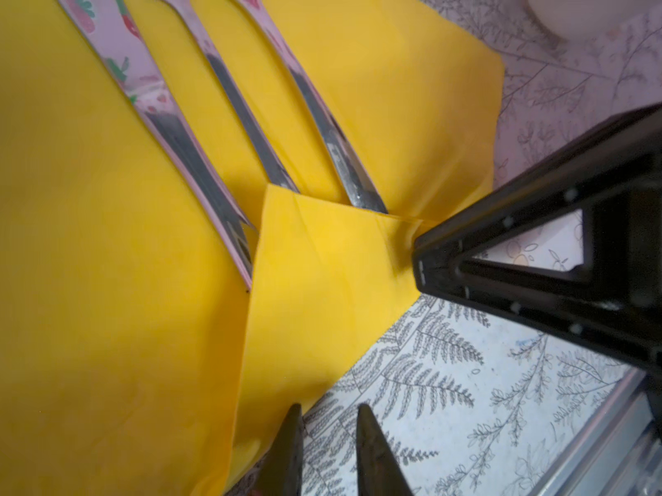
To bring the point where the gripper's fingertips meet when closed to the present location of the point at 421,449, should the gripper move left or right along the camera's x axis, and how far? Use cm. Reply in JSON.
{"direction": "right", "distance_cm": 4.2}

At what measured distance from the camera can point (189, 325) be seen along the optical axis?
0.09 meters

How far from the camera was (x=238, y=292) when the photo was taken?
0.316 feet

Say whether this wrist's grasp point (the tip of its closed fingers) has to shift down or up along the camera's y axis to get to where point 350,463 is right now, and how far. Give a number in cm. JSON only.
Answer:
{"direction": "down", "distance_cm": 2.8}

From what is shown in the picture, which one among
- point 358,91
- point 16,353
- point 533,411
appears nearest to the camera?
point 16,353

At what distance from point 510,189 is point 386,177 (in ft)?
0.15

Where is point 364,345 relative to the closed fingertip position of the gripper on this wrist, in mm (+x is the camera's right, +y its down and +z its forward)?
(14, -18, 18)

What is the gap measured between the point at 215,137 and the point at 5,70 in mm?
54

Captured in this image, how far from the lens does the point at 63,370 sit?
0.260 feet

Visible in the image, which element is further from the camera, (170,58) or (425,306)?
(425,306)

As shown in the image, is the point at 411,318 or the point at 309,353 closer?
the point at 309,353

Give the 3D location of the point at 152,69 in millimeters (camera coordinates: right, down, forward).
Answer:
(-56, -52, 89)

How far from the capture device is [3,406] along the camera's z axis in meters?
0.07

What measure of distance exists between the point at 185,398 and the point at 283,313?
0.133 ft

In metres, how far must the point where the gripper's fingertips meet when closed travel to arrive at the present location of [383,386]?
0.04

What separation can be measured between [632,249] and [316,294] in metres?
0.09

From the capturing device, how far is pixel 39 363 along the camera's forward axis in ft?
0.25

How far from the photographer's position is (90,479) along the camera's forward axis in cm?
8.0

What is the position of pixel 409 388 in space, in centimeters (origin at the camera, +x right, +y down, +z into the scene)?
(3.5, 5.9, 12.2)

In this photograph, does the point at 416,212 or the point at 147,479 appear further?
the point at 416,212

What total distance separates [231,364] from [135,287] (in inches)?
1.49

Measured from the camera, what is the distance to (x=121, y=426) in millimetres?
83

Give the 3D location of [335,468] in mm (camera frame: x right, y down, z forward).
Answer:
(2, 83, 108)

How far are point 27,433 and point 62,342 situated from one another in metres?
0.03

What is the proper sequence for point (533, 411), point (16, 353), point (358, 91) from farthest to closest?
point (533, 411) > point (358, 91) > point (16, 353)

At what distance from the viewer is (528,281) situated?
102 millimetres

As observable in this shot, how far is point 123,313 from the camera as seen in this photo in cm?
8.5
